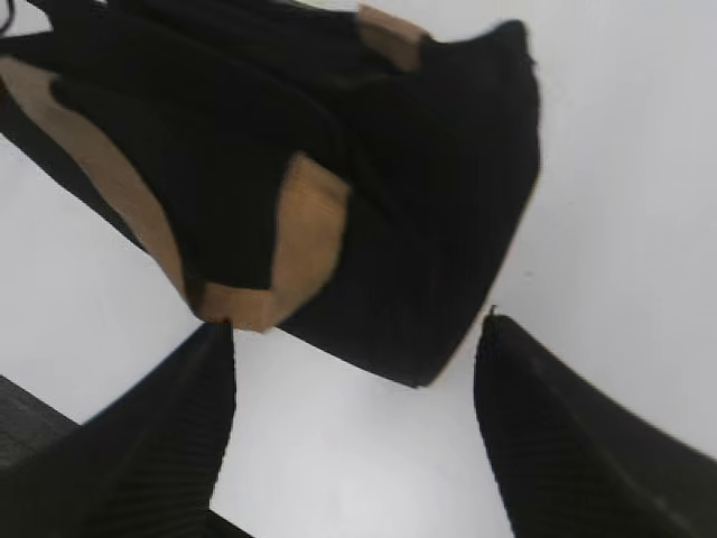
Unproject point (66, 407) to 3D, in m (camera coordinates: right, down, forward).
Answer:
(-0.206, 0.111, 0.388)

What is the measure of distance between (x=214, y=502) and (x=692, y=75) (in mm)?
416

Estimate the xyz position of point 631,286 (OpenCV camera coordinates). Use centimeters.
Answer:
(16.7, 2.3, 34.2)

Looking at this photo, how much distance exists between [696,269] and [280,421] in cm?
27.7

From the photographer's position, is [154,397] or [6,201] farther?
[6,201]

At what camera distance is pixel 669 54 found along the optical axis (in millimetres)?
366

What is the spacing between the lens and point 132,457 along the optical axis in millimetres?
71

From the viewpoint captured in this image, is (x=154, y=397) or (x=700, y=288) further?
(x=700, y=288)

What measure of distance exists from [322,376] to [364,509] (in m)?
0.085

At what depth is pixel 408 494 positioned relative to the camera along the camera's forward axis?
34.1 cm

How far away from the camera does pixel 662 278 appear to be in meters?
0.340

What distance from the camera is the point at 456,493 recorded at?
1.102 ft

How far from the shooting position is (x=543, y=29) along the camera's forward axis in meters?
0.385

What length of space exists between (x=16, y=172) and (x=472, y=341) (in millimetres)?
370

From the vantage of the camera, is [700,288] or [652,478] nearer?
[652,478]

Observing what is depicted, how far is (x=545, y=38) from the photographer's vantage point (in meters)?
0.383

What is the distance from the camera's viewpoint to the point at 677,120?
1.172 ft
